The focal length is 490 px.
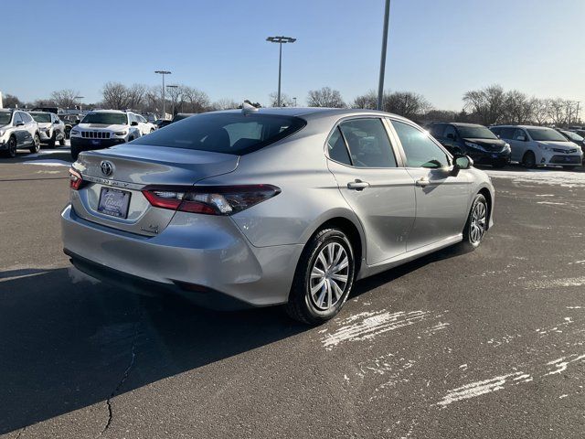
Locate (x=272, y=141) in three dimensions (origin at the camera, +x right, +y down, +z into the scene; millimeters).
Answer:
(-140, -558, 3488)

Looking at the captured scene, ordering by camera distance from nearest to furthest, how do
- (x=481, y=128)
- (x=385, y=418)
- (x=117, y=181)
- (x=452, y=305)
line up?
(x=385, y=418), (x=117, y=181), (x=452, y=305), (x=481, y=128)

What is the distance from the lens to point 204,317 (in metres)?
3.80

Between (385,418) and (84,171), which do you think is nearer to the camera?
(385,418)

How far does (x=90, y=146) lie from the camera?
52.9 feet

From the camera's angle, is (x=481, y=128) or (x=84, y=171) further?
(x=481, y=128)

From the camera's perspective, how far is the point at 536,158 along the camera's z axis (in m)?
20.3

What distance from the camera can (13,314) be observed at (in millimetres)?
3715

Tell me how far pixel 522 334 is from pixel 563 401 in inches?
36.4

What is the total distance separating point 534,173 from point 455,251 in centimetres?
1451

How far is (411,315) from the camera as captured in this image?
399cm

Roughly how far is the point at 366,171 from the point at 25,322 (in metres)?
2.83

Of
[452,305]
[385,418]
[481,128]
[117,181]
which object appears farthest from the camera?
[481,128]

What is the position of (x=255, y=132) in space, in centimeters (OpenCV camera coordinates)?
(-28, -67, 372)

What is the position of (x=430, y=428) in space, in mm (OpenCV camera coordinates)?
(711, 1080, 2527)

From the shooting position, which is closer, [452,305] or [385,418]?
[385,418]

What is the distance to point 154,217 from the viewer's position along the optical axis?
304 cm

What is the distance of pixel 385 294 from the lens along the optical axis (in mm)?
4465

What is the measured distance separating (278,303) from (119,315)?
133 cm

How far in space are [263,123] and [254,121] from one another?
116mm

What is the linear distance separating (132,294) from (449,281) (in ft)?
9.92

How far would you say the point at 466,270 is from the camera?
17.3ft

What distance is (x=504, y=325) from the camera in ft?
12.7
